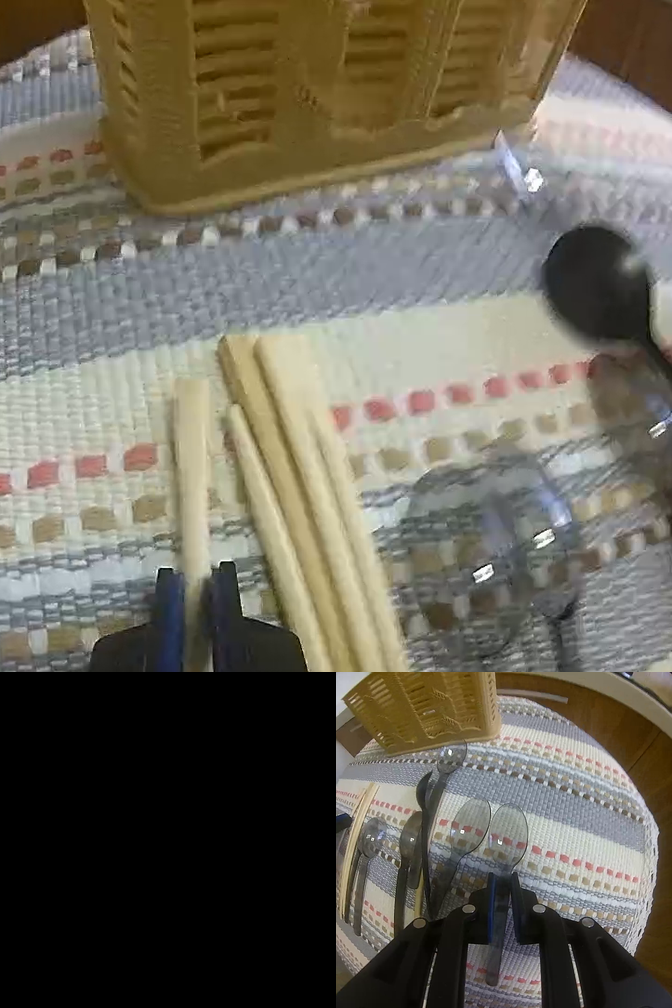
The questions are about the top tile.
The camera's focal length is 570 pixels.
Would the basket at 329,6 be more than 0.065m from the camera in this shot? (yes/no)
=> Yes.
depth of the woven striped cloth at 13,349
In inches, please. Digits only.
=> 5.6
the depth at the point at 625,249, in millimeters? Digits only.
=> 172
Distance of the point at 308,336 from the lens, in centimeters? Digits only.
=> 16.2
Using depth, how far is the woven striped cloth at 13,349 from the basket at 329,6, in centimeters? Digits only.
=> 13.0
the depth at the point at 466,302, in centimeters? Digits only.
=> 18.0
